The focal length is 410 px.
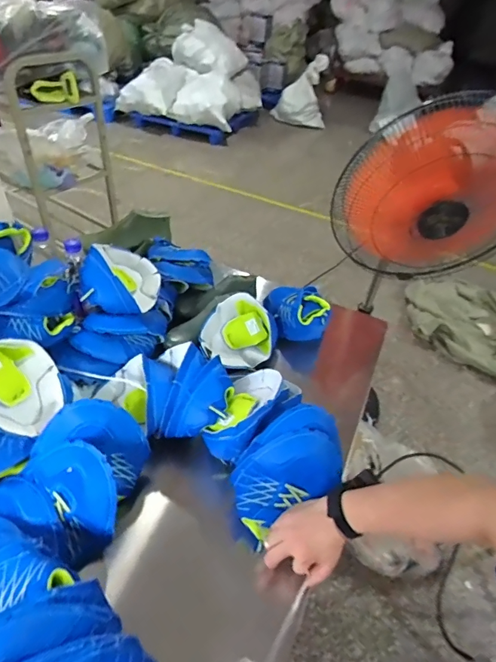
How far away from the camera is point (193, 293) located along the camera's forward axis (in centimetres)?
106.0

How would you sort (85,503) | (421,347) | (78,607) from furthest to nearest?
(421,347) → (85,503) → (78,607)

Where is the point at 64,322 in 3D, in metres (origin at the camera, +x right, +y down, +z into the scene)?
(-0.351, -0.017, 0.779)

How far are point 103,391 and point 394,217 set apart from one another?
79.2cm

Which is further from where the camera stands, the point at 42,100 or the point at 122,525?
the point at 42,100

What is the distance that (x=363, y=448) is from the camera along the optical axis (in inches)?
57.66

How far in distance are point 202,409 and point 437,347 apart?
1.72m

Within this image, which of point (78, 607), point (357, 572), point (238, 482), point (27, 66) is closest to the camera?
point (78, 607)

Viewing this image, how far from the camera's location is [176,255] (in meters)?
1.05

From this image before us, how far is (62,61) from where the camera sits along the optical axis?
119.4 cm

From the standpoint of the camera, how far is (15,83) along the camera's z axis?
1.12 m

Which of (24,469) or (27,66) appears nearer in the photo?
(24,469)

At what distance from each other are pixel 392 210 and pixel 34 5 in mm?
1090

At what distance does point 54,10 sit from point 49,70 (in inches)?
5.83

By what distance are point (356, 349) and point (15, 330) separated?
0.80 meters

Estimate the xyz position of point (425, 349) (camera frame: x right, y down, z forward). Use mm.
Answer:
(899, 94, 2076)

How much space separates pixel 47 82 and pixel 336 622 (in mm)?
1812

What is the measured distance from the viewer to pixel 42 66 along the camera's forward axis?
1.16 metres

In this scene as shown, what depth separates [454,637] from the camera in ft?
3.98

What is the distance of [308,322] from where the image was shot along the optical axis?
0.92m

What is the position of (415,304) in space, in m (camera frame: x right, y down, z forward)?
(0.948, -0.153, 2.322)

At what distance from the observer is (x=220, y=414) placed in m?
0.68

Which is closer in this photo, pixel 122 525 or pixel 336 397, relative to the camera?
pixel 122 525
